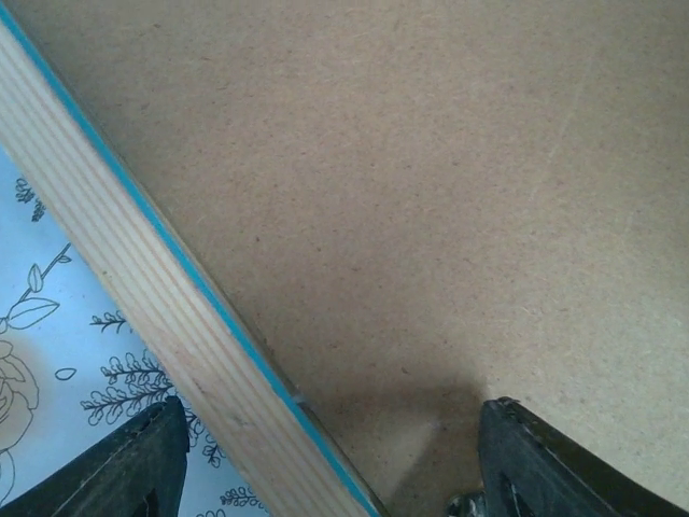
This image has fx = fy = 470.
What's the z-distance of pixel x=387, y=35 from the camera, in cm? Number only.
10.5
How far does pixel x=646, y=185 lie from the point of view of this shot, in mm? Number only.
106
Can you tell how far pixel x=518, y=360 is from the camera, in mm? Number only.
102
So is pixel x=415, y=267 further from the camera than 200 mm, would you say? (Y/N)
N
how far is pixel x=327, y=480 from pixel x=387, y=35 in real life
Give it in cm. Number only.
9.5
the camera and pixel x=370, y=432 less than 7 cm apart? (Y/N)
N
